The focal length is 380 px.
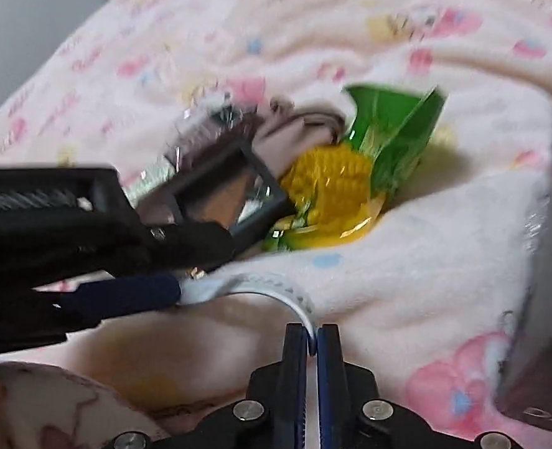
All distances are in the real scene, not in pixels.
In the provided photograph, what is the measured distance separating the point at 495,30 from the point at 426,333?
0.268 m

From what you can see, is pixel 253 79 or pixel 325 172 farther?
pixel 253 79

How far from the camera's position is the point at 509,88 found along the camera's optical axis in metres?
0.229

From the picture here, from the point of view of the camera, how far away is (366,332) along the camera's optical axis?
0.545 ft

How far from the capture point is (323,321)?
0.175m

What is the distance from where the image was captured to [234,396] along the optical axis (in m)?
0.176

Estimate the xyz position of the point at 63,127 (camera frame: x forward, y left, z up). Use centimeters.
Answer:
(44.8, 28.8, 13.0)

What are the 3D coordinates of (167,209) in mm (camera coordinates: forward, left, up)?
(260, 76, 11)

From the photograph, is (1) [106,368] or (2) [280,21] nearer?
(1) [106,368]

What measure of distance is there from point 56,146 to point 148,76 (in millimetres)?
146

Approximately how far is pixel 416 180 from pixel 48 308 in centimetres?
20.9

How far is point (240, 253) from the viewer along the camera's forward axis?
22.7cm

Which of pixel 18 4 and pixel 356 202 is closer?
pixel 356 202

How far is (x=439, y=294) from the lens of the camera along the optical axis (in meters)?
0.167

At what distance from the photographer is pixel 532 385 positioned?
93 mm

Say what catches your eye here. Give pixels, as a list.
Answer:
- white strap (266, 284)

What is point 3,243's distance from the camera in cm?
7.6

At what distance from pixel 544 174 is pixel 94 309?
0.833ft
